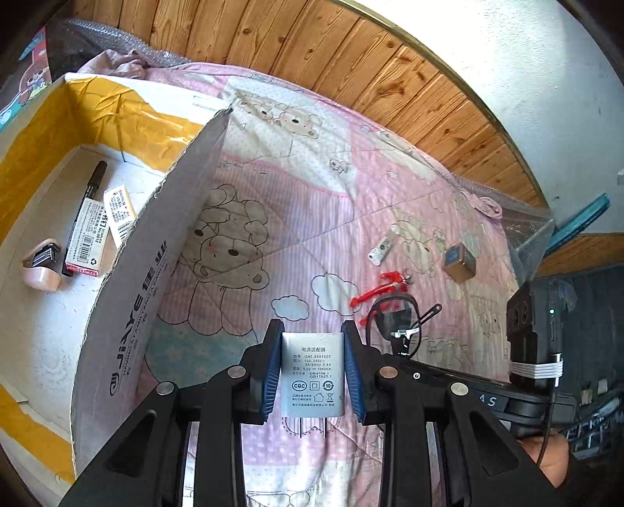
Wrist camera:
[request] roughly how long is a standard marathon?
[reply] a marathon is about 42.2 kilometres long.
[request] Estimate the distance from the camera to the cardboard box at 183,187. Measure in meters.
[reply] The estimated depth of the cardboard box at 183,187 from the camera is 0.133 m.
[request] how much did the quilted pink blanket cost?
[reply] can't tell from the photo
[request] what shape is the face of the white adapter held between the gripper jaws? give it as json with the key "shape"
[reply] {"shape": "rectangle"}
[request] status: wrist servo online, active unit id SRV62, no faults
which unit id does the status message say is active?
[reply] SRV62
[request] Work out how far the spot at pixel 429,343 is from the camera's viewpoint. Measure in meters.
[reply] The depth of the spot at pixel 429,343 is 0.308 m.
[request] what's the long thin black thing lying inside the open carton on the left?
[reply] it looks like a black marker pen.
